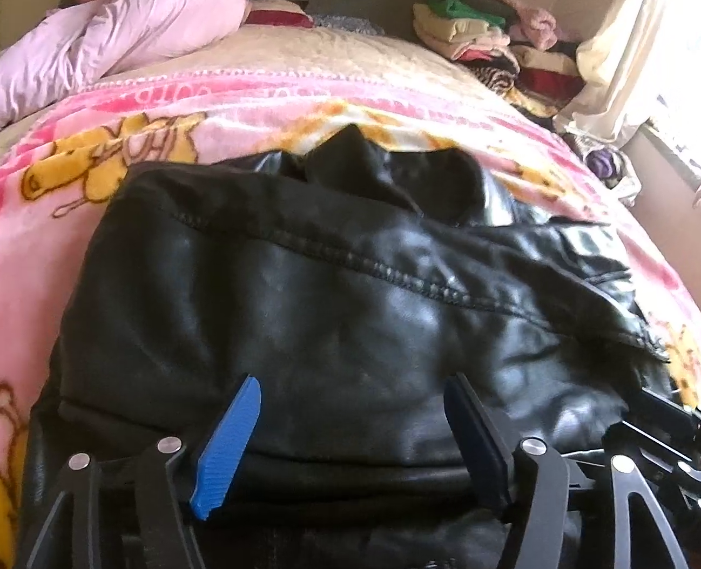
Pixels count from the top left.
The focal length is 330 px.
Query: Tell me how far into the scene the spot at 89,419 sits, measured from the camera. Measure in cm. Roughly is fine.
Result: 9cm
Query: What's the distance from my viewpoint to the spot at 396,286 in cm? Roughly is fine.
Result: 17cm
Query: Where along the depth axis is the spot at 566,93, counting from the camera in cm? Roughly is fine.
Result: 129cm
